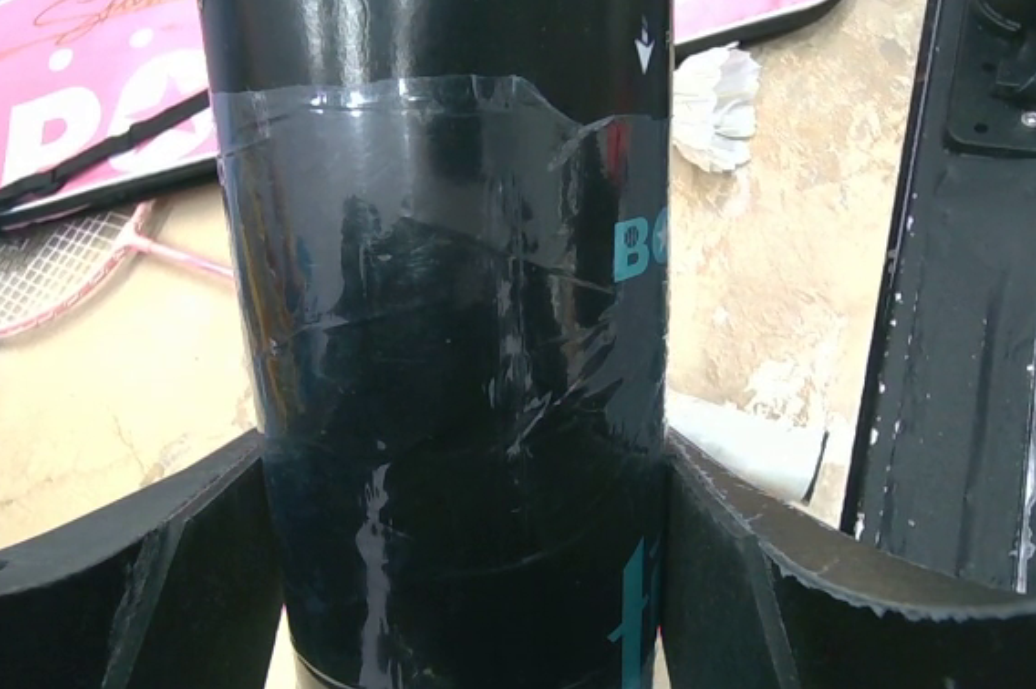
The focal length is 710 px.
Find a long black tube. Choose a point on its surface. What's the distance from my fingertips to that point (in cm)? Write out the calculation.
Where the fingertips would meet: pixel (473, 433), depth ≈ 14.8 cm
Long black tube: pixel (449, 237), depth ≈ 8.0 cm
Ahead = object depth - fingertip depth = 8.0 - 14.8 = -6.8 cm
Right of the fingertips ≈ 0.1 cm
Down from the fingertips ≈ -3.3 cm
Straight-line distance = √(ahead² + right² + down²) = √((-6.8)² + 0.1² + (-3.3)²) = 7.6 cm
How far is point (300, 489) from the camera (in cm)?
9.7
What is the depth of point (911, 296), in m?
0.342
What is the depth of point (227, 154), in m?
0.088
